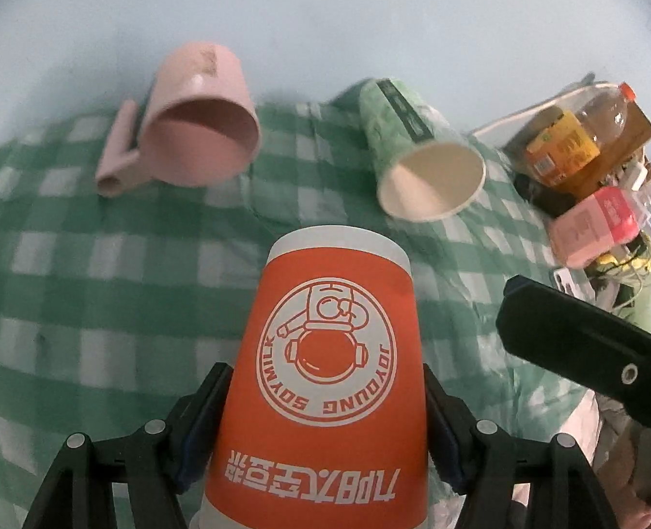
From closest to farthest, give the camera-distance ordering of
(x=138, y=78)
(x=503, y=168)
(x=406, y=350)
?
(x=406, y=350)
(x=138, y=78)
(x=503, y=168)

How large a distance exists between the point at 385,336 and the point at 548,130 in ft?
1.590

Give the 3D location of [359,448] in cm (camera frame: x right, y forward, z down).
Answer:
(0.9, 6.2, 4.4)

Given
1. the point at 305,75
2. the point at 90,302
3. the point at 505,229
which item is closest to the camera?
the point at 90,302

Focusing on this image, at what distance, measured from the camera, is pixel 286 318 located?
8.1cm

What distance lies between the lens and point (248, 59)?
0.206m

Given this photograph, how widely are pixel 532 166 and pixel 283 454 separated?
50.9 centimetres

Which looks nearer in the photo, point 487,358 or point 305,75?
point 487,358

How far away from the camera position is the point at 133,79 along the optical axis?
175 mm

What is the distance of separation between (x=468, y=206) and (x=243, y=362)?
28.3cm

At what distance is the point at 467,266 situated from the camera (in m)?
0.245

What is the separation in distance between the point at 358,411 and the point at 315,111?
10.68 inches

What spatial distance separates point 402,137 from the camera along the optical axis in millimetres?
186

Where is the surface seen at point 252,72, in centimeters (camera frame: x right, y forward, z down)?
(-6.3, 21.9, -17.2)

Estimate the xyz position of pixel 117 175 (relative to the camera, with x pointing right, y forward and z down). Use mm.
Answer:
(-128, 147, -58)

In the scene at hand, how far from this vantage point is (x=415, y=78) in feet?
0.872

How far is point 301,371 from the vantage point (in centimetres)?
7.3

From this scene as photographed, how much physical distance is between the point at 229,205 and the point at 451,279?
179mm

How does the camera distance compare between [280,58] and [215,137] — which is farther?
[280,58]

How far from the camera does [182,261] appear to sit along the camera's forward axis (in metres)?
0.160

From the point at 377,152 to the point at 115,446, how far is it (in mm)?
228

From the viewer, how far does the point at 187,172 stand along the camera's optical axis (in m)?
0.177

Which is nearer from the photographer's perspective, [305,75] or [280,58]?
[280,58]
